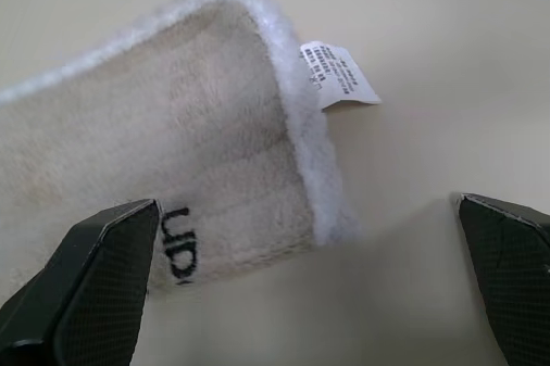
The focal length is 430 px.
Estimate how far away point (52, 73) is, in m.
0.156
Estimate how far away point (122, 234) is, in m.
0.079
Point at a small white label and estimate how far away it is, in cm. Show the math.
Position in the image: (338, 76)
Endpoints: (314, 83), (358, 67)
Apparent span = √((358 − 314)² + (83 − 67)²) = 47 px
Physical span ≈ 1.3 cm
Distance from the camera = focal length × physical span ÷ apparent span = 430 × 1.3 ÷ 47 = 11.9 cm
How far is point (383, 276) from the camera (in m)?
0.099
